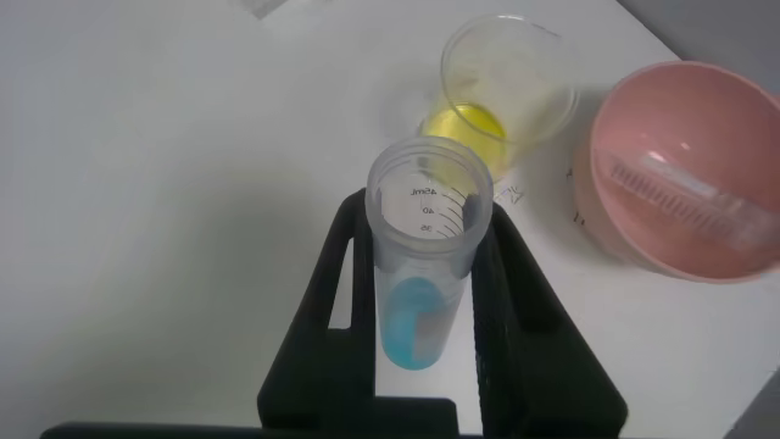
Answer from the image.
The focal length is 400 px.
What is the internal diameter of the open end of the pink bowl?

About 14.0cm

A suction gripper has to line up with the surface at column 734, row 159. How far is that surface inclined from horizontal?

About 64 deg

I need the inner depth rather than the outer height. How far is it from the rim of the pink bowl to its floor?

About 6.9cm

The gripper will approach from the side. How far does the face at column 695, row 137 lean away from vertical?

About 30 deg

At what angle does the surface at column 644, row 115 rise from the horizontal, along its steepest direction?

About 60 deg

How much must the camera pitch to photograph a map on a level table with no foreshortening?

About 13 deg

